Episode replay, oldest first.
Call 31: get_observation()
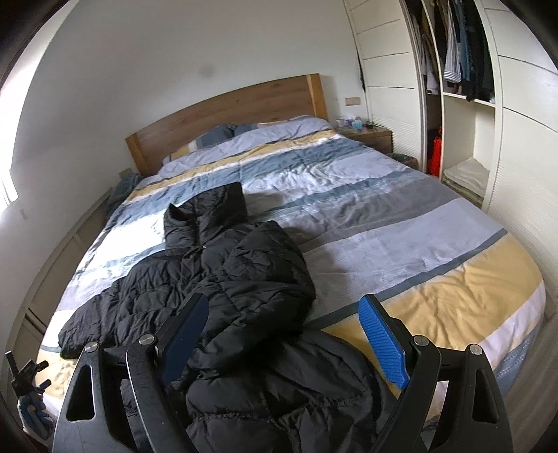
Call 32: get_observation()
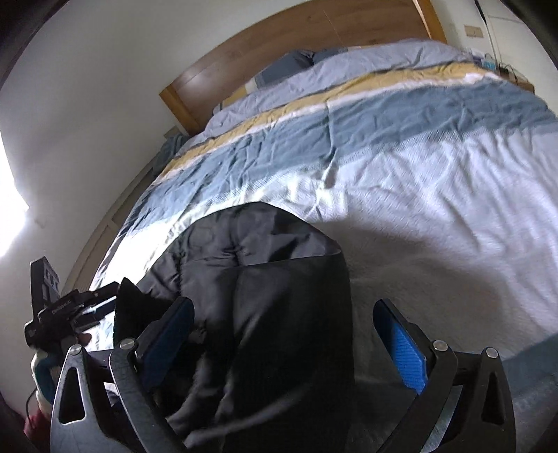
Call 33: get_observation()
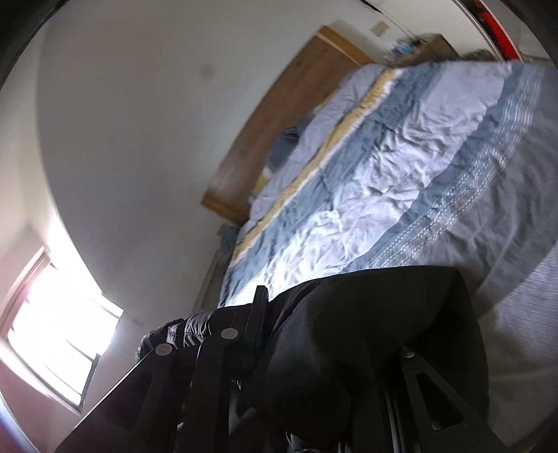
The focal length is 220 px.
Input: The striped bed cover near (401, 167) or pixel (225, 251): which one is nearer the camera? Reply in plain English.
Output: The striped bed cover near (401, 167), it seems.
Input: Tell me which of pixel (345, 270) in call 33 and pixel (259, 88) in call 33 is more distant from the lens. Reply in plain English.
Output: I think pixel (259, 88) in call 33.
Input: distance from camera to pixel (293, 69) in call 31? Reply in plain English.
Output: Roughly 56.8 inches.
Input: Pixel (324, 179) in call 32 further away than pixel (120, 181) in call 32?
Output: nope
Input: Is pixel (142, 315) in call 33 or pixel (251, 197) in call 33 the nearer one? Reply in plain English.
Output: Pixel (142, 315) in call 33 is closest.
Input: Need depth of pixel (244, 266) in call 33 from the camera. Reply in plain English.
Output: About 46.8 inches from the camera.
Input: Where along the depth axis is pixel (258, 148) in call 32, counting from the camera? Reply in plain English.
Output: I'd estimate 20.7 inches.
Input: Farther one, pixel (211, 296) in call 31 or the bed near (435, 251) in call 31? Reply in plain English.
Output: The bed near (435, 251) in call 31, I'd say.
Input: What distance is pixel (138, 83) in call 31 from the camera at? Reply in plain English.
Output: 47.2 inches.
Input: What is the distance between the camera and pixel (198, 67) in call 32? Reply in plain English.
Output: Approximately 37.2 inches.
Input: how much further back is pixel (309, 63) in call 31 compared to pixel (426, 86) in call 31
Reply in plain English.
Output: by 18.1 inches
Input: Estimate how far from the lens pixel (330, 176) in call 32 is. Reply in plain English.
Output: Somewhere near 12.3 inches.
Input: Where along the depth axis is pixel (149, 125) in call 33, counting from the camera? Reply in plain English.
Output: Maybe 58.3 inches.
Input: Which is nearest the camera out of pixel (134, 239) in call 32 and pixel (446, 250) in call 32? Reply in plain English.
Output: Should be pixel (446, 250) in call 32.
